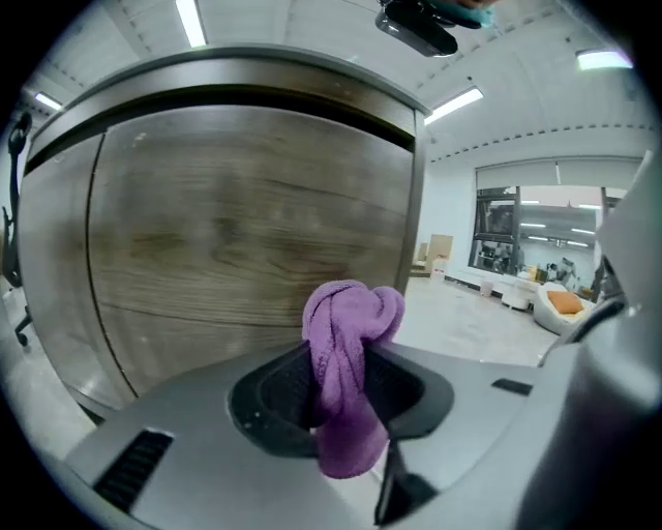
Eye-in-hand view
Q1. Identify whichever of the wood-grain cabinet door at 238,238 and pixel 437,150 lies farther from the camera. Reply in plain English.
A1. Pixel 437,150, it's more distant.

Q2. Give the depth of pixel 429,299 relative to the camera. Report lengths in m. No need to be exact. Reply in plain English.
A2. I'd estimate 1.66 meters.

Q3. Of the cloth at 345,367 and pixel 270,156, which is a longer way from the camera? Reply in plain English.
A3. Pixel 270,156, by depth.

